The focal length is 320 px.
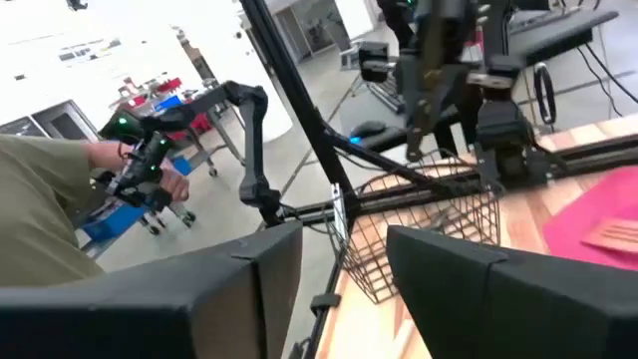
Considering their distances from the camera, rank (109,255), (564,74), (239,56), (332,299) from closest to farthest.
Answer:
(332,299) < (564,74) < (109,255) < (239,56)

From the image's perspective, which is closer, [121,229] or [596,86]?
[596,86]

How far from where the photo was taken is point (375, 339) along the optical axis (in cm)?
50.9

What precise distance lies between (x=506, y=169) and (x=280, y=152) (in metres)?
3.896

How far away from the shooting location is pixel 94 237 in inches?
126.31

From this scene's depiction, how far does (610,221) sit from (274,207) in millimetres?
714

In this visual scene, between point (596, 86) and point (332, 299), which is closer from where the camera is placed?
point (332, 299)

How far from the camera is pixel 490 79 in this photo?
1.190ft

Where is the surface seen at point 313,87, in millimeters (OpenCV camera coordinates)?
(-85, -1431, 4972)

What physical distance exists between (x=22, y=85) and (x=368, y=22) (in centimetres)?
479.1

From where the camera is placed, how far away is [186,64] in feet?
15.708

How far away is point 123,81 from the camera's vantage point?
182.23 inches

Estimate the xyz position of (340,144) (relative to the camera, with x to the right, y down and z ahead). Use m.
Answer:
(0.048, -0.081, 0.724)

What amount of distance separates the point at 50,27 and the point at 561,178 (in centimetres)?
555.4

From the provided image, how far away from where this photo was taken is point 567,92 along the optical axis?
8.112ft

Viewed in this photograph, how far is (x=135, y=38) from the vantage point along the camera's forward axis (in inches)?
177.14

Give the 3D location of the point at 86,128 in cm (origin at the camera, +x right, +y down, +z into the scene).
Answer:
(-336.7, -75.4, 463.2)

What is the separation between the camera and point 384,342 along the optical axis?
1.638ft

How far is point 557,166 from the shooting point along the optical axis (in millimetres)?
626

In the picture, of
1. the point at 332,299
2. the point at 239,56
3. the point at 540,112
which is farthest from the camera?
the point at 239,56

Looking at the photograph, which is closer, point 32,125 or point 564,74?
point 564,74

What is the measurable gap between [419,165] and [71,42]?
5183 mm

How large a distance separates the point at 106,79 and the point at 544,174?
17.895 feet
